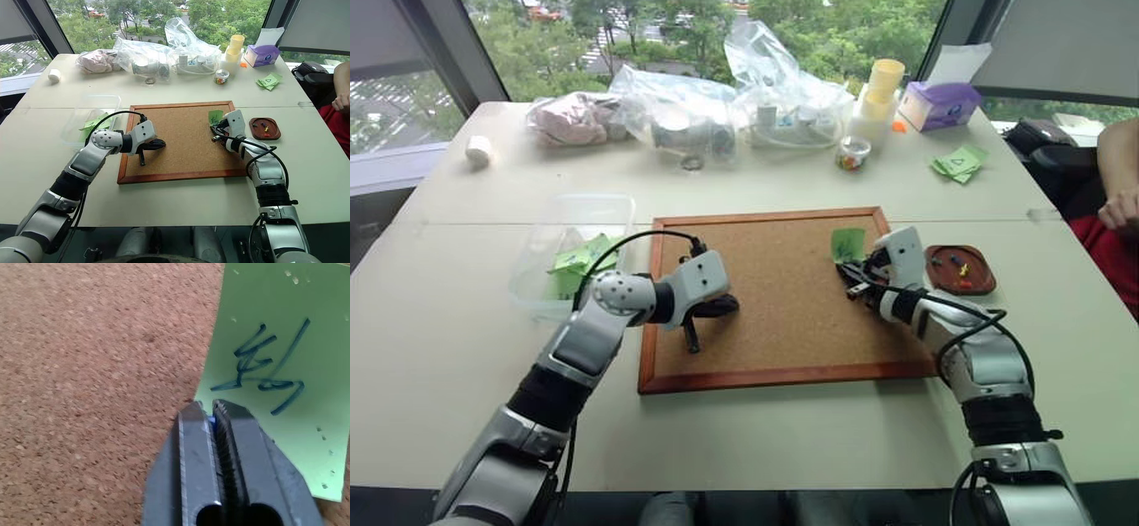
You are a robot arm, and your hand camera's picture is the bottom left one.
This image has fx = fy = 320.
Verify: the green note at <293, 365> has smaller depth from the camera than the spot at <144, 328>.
Yep.
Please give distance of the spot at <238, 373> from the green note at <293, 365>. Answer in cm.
1.9 centimeters.
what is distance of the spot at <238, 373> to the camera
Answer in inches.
4.4 inches.
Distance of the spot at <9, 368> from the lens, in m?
0.129 meters.
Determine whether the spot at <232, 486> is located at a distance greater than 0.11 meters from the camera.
Nope.
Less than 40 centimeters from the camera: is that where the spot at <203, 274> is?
Yep.
